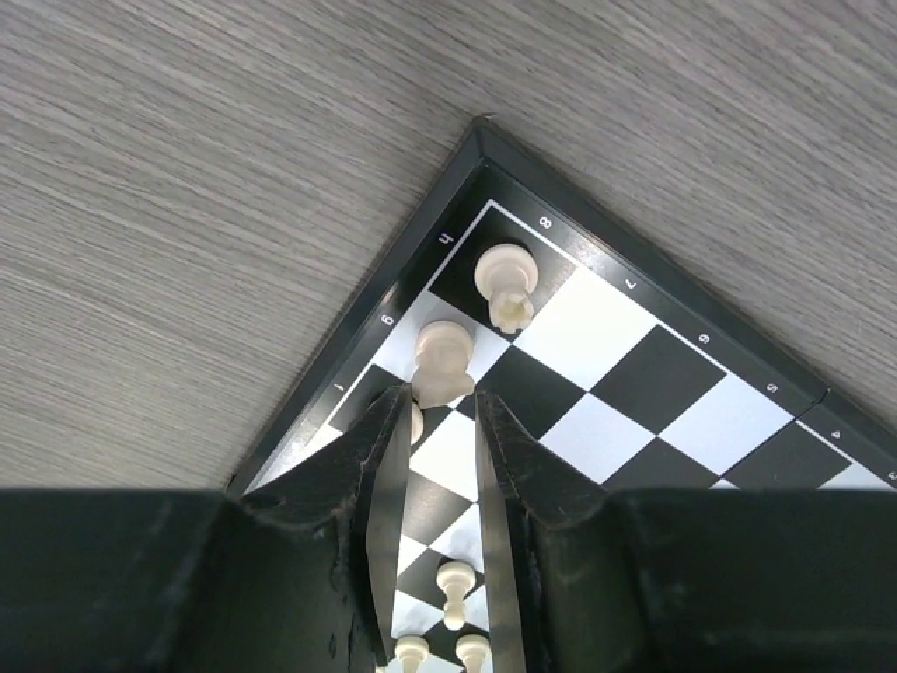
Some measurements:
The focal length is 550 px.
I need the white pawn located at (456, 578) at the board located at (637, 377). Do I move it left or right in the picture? right
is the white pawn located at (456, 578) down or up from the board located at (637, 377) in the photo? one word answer down
